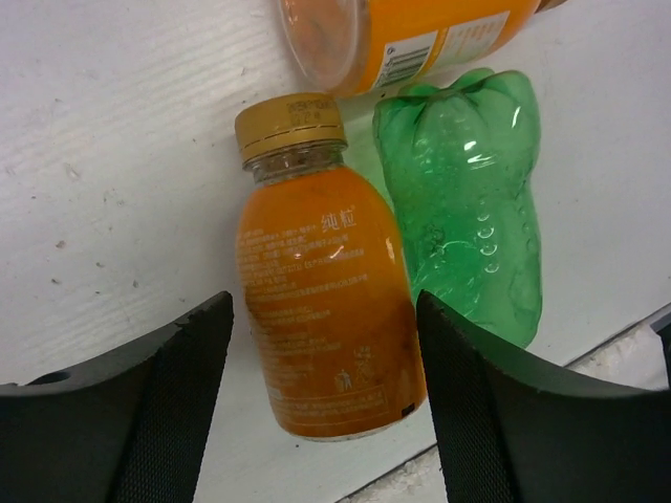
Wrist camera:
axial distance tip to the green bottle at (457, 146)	40 mm
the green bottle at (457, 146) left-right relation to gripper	right
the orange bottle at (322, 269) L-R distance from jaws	2 mm to the right
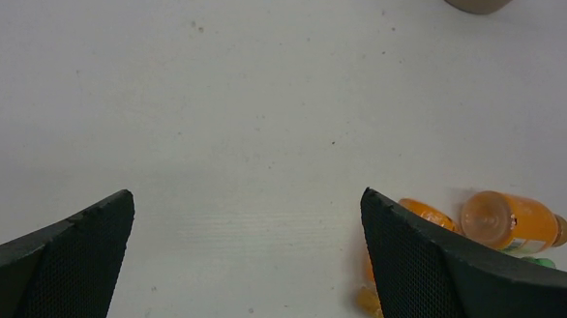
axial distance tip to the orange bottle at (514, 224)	114 mm
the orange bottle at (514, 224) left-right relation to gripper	right
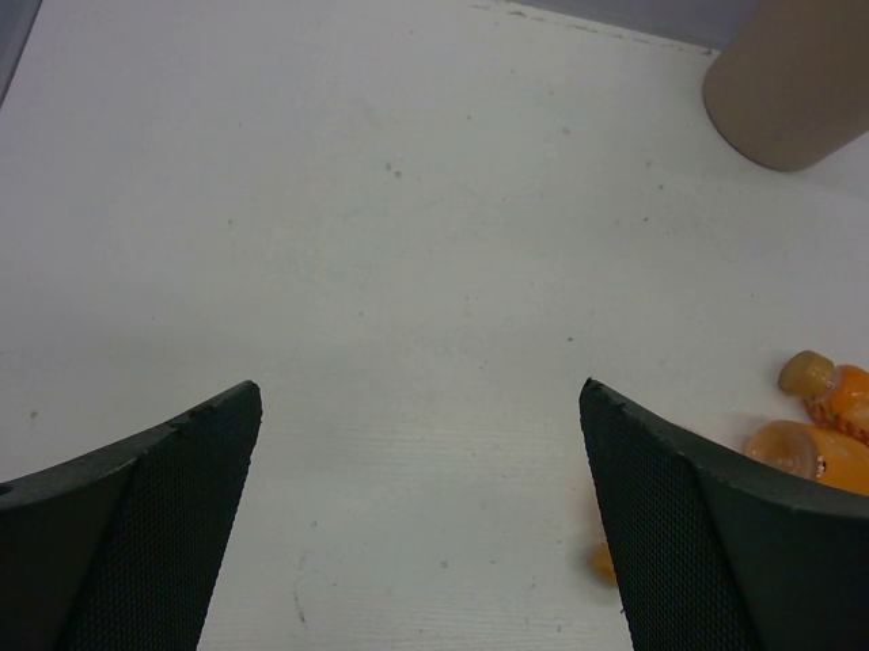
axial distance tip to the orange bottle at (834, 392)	168 mm
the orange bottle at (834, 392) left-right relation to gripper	right
